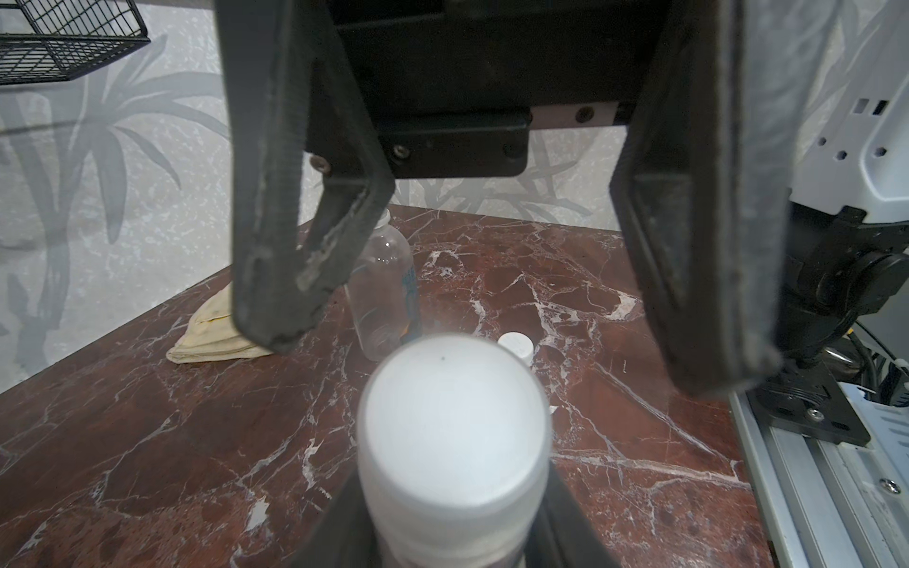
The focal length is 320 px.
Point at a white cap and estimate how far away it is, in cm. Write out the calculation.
Position in the image: (452, 417)
Opposite edges: (358, 450), (549, 450)
Size in the image = 549 − 358 = 191 px
Physical size ≈ 3.6 cm
Distance from the camera = focal length × physical size ÷ size in the image = 320 × 3.6 ÷ 191 = 6.0 cm
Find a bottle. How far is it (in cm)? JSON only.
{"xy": [380, 288], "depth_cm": 30.7}
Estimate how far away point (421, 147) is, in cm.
11.0
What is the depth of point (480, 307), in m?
0.426
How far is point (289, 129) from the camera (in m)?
0.064
